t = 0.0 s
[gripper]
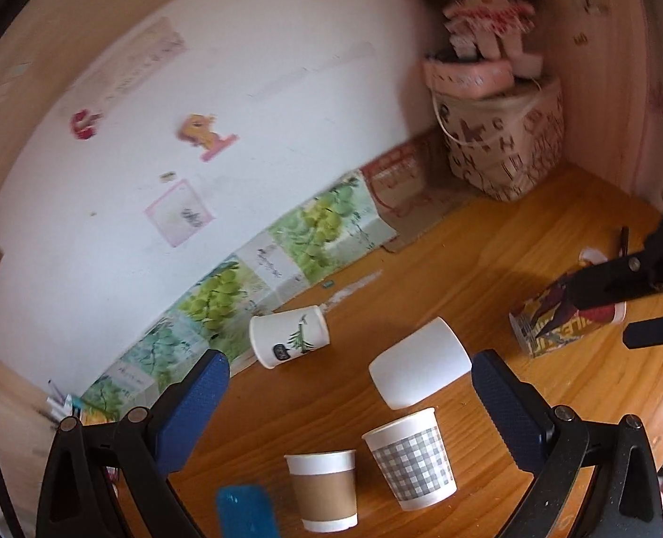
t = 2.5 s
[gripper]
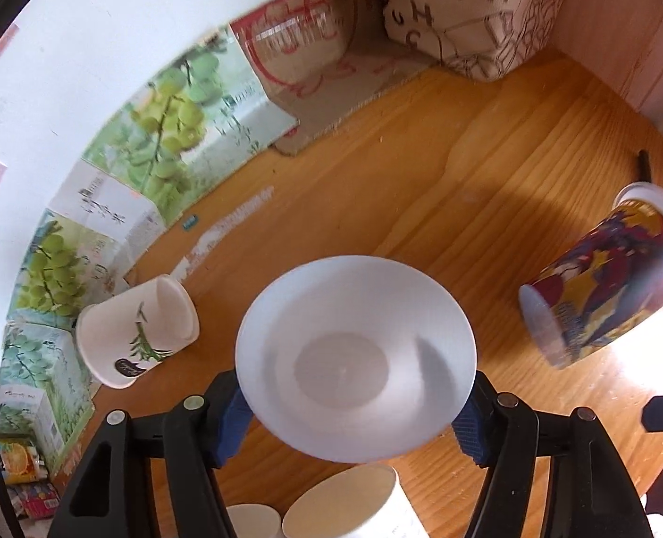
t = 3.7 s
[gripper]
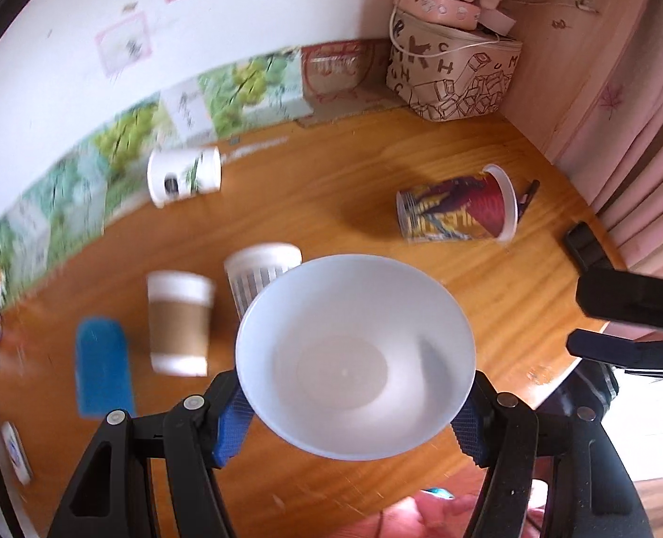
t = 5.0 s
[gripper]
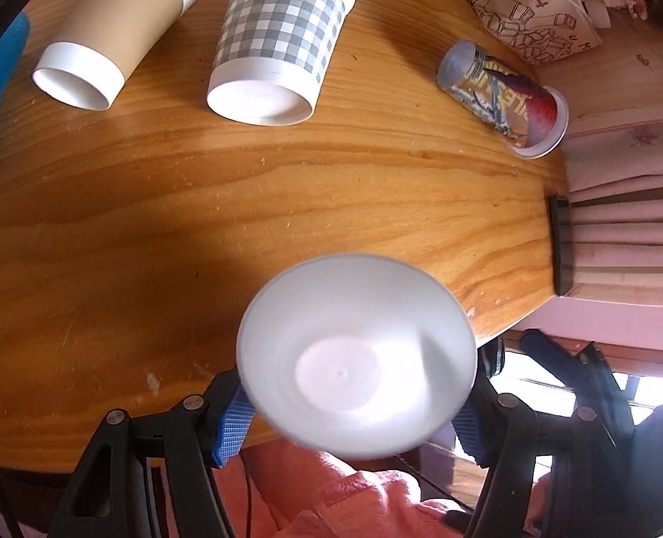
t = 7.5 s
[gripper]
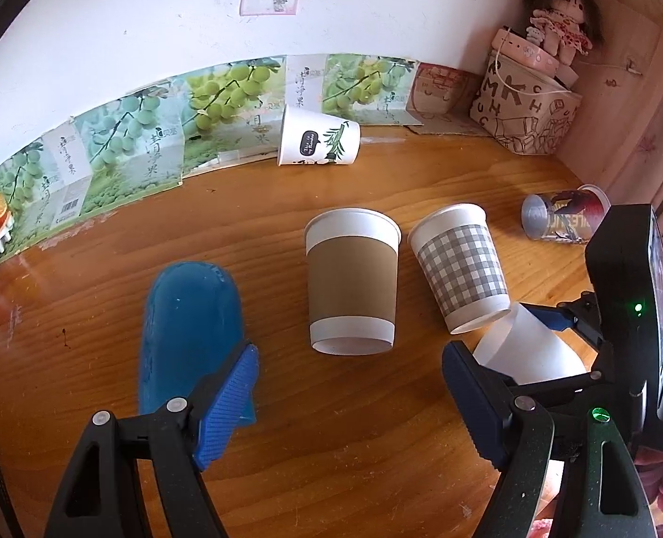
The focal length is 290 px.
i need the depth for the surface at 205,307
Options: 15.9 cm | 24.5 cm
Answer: 15.9 cm
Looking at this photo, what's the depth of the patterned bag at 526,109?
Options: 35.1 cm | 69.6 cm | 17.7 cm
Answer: 35.1 cm
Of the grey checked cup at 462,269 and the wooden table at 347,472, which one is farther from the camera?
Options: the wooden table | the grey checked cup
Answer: the grey checked cup
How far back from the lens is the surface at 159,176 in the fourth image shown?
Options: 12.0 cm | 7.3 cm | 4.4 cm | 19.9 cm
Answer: 12.0 cm
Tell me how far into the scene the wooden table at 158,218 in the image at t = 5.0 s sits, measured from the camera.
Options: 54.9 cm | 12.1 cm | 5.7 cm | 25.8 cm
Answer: 12.1 cm
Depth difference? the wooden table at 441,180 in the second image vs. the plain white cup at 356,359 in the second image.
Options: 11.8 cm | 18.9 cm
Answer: 11.8 cm
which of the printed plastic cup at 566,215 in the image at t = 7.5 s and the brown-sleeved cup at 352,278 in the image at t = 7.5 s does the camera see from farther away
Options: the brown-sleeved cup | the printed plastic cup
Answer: the printed plastic cup
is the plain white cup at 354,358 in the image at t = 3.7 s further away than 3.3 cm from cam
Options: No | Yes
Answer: Yes
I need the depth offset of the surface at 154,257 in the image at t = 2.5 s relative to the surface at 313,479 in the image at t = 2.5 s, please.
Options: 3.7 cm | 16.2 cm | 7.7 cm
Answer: 7.7 cm
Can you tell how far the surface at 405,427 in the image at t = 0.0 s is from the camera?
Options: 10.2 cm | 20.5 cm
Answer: 20.5 cm
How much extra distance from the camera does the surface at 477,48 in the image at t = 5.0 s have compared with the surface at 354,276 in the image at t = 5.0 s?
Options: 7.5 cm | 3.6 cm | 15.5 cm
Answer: 7.5 cm
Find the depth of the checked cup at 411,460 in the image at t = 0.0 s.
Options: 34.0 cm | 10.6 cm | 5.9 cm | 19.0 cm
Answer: 19.0 cm
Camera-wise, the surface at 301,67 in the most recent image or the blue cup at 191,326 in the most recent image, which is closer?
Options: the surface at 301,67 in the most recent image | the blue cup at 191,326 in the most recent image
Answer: the blue cup at 191,326 in the most recent image
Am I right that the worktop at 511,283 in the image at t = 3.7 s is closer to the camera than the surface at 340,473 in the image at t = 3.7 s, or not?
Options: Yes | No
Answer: No
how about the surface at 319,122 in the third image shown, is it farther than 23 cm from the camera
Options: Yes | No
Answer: Yes
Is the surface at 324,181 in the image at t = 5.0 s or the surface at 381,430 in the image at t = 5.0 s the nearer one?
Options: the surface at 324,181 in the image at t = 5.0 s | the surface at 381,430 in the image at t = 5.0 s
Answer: the surface at 381,430 in the image at t = 5.0 s
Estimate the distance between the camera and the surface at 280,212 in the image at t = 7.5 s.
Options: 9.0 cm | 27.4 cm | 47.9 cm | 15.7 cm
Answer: 27.4 cm
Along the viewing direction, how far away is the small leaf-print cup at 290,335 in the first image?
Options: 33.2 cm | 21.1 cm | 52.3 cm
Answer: 33.2 cm
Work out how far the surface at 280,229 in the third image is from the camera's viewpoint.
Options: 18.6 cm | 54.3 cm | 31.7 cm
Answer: 31.7 cm
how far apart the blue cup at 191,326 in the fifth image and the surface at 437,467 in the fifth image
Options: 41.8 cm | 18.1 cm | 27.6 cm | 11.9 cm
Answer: 18.1 cm
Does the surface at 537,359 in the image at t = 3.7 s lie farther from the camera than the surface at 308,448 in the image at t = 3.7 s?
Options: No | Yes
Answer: Yes
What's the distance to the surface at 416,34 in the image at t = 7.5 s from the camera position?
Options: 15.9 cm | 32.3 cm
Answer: 32.3 cm
